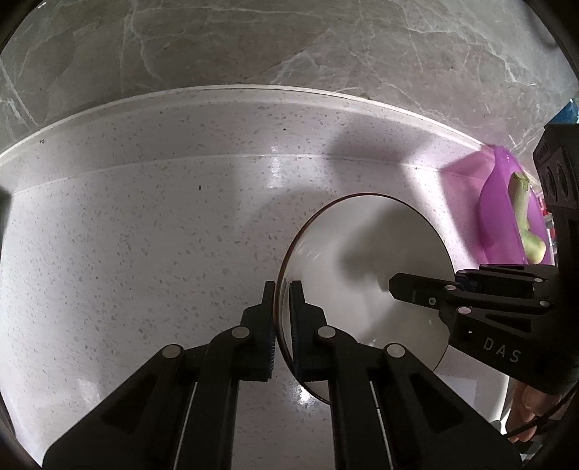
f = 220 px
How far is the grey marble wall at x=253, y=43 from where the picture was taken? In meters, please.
0.070
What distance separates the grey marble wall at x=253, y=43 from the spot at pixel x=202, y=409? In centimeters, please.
12.9
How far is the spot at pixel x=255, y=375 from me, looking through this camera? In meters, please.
0.060
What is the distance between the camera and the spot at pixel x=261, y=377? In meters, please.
0.061
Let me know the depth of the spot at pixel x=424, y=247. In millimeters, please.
132
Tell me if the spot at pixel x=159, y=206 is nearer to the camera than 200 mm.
yes
